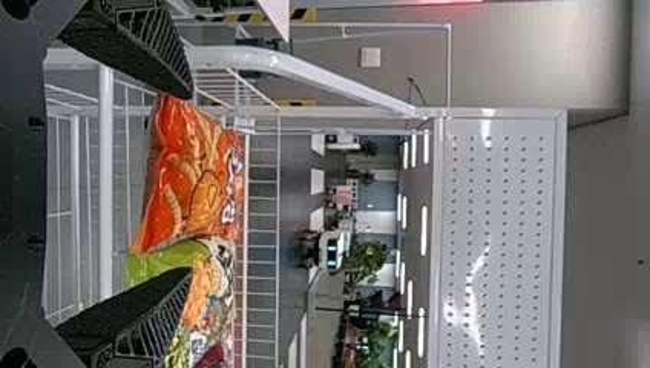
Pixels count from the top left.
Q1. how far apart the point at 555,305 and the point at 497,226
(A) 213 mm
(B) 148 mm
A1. B

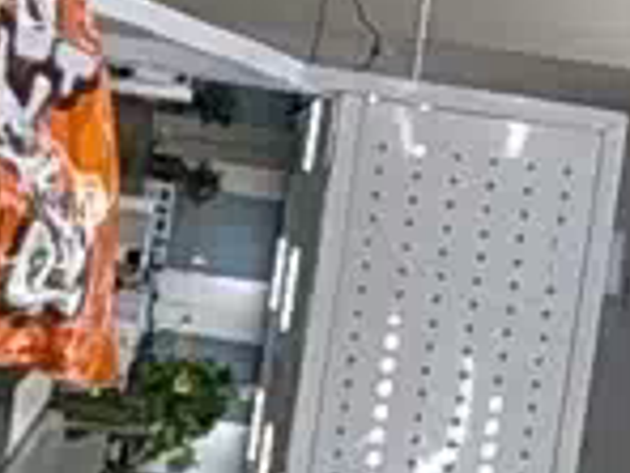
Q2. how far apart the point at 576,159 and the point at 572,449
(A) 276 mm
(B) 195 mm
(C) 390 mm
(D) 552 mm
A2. B

